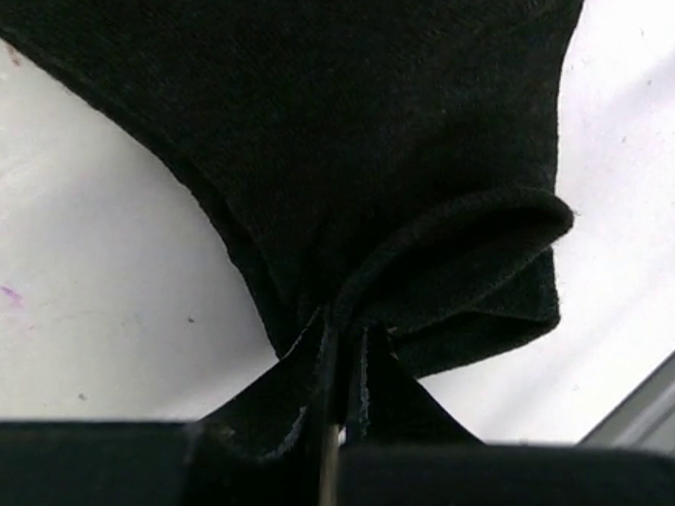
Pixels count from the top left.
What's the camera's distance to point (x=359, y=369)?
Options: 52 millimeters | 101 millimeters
101 millimeters
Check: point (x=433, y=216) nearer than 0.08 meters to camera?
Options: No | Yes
No
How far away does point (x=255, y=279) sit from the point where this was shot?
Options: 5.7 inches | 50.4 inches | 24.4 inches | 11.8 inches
5.7 inches
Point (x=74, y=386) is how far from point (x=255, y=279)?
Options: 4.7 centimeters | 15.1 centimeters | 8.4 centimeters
4.7 centimeters
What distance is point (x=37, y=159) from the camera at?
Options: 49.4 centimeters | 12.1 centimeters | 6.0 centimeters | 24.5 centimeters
12.1 centimeters
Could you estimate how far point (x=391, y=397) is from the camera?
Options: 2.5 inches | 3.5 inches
3.5 inches
